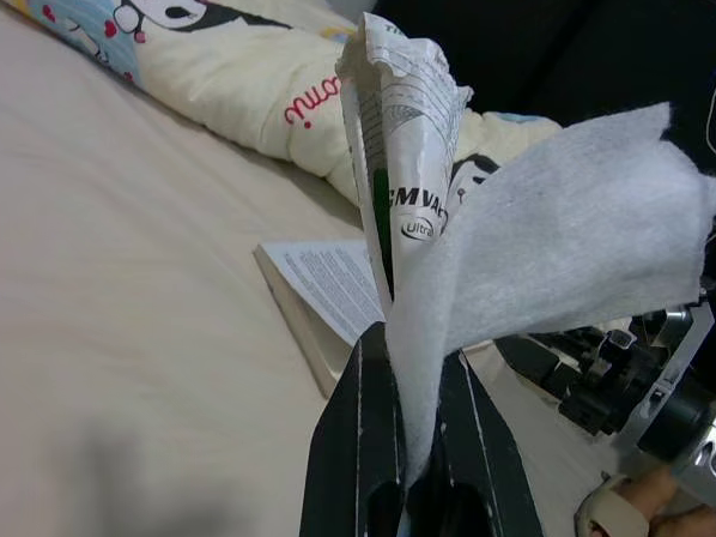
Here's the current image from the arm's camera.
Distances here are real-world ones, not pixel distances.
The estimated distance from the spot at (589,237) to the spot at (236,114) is 472mm.
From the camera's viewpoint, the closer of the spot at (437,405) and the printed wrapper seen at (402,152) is the spot at (437,405).
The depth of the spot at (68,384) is 266mm.
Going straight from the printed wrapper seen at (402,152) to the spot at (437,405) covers 49mm.
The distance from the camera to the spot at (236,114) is 493mm.
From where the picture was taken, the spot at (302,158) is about 497mm away.
